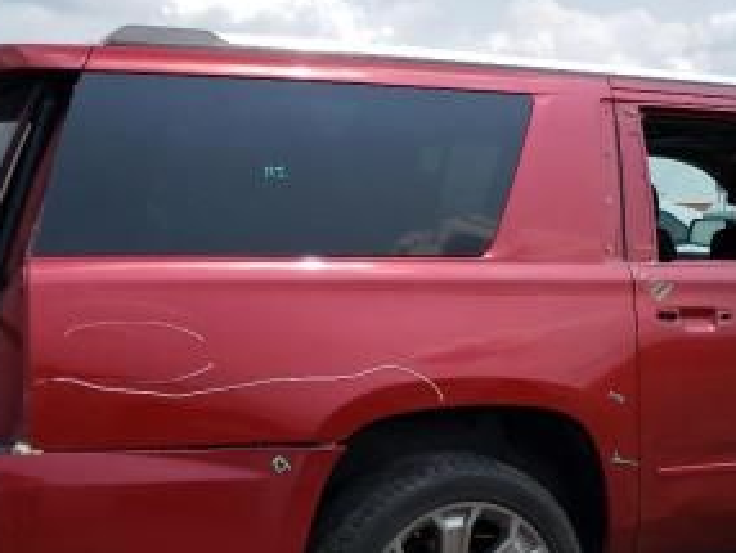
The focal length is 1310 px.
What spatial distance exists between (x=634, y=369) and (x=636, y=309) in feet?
0.54

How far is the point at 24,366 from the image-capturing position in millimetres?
3005

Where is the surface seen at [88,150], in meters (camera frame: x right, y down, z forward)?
(-0.64, -0.29, 3.18)

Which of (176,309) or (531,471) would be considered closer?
(176,309)

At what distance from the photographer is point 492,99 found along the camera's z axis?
362 centimetres

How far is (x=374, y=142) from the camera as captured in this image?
343cm

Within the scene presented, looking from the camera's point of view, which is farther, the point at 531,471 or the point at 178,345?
the point at 531,471

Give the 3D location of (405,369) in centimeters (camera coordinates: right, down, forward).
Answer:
(9, 23, 324)

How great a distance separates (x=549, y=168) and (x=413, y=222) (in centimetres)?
46

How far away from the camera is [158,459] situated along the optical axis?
305 centimetres

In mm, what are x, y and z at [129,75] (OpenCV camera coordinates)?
(-555, -469, 3249)

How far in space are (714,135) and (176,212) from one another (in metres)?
1.98

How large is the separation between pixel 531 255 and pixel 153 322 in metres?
1.03

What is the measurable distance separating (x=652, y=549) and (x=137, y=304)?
5.34ft

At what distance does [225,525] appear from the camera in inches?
122

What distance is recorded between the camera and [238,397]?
3085 mm

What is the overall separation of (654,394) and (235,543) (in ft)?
4.04

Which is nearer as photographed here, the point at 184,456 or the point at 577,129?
the point at 184,456

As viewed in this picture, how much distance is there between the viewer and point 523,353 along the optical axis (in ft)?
11.1

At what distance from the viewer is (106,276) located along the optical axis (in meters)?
3.05

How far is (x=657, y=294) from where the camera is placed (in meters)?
3.60
